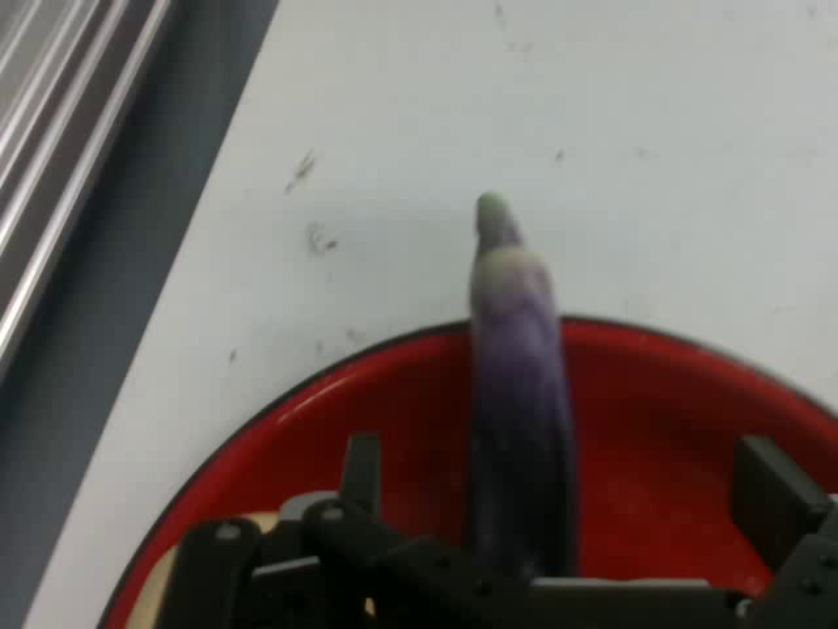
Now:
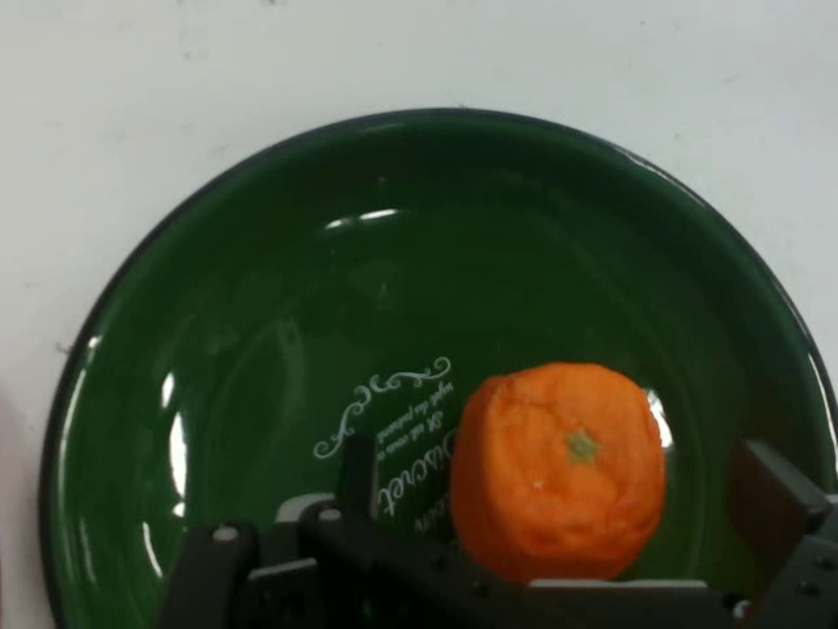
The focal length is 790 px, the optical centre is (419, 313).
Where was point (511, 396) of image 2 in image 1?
out of view
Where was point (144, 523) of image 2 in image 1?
out of view
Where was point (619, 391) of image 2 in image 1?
out of view
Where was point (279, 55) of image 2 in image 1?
out of view
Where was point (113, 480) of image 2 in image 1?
out of view
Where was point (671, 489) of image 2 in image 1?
out of view
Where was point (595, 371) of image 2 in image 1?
out of view
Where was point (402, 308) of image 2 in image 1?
out of view
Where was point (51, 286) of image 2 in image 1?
[802, 307]
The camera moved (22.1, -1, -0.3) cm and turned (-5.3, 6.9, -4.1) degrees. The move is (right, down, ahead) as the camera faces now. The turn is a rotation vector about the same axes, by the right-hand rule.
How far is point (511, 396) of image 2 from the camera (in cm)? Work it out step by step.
Match in image 1: out of view, so can't triangulate
Estimated depth ≈ 20.8 cm
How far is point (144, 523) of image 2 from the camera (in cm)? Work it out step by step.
Match in image 1: out of view, so can't triangulate
Estimated depth ≈ 22.9 cm
